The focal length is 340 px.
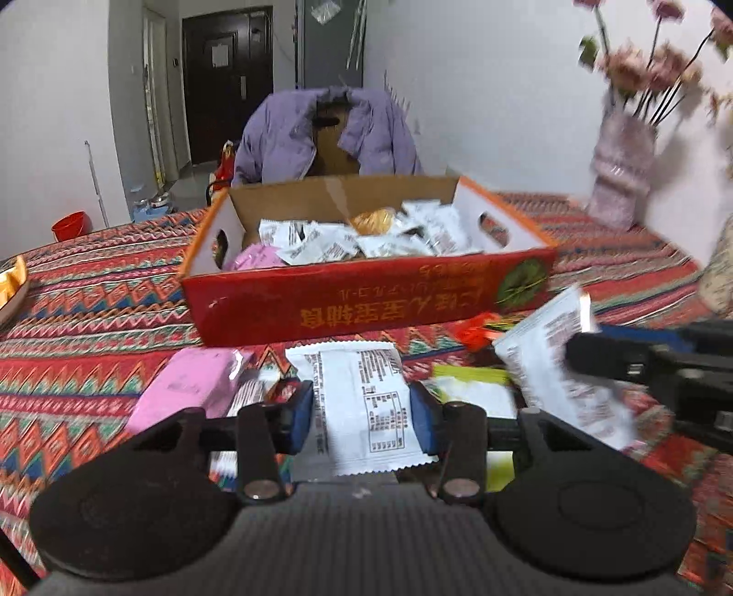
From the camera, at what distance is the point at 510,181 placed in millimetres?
1055

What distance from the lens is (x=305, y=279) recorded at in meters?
0.24

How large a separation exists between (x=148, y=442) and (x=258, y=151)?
1164mm

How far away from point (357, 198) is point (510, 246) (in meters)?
0.21

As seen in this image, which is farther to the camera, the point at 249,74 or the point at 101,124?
the point at 249,74

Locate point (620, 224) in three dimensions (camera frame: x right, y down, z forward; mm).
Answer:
(512, -161, 528)

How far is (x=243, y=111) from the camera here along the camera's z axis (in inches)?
148.49

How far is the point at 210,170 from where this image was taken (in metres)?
3.57

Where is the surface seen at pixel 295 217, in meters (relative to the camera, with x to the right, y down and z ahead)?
(-0.090, -0.118, 0.442)

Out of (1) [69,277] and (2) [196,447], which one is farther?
(1) [69,277]

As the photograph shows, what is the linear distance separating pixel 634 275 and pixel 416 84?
5.454 feet

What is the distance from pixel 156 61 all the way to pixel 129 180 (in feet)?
5.18

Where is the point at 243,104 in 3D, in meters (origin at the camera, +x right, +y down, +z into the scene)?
(-1.564, -2.625, 3.718)

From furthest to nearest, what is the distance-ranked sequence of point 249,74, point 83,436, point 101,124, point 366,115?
point 249,74 → point 101,124 → point 366,115 → point 83,436

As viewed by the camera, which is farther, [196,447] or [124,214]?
[124,214]

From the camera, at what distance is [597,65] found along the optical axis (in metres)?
0.38

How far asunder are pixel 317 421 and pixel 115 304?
12.52 inches

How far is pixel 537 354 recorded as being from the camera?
16.3 cm

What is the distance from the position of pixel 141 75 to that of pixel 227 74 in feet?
5.30

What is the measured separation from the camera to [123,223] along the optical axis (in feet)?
7.18

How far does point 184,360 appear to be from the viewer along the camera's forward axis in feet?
0.72

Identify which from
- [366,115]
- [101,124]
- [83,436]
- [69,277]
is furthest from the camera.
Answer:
[101,124]

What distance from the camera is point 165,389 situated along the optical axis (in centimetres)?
19.8
